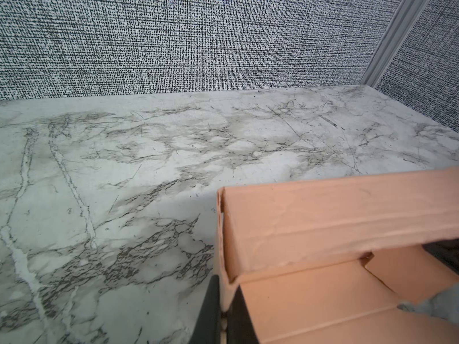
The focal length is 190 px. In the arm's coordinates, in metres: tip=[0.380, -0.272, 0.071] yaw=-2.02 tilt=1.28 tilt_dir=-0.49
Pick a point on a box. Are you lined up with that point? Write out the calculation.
Box: pixel (308, 228)
Spot straight below the gripper: (220, 287)
Gap right in the image ≈ 0.032 m
Gap up in the image ≈ 0.011 m
Image right, in the arm's axes = (cos(yaw), sin(yaw)) = (cos(-2.02), sin(-2.02)) = (-0.434, -0.901)
Image up, in the arm's axes = (-sin(yaw), cos(yaw)) = (0.901, -0.434)
Move = gap right × image right + gap up × image up = 0.032 × (-0.434, -0.901) + 0.011 × (0.901, -0.434) = (-0.004, -0.034) m
Goal = tip + move = (0.380, -0.272) + (-0.004, -0.034) = (0.376, -0.306) m
Length of the move = √((-0.004)² + (-0.034)²) = 0.034 m
Lined up (within 0.02 m)? 0.034 ≥ 0.02, so no
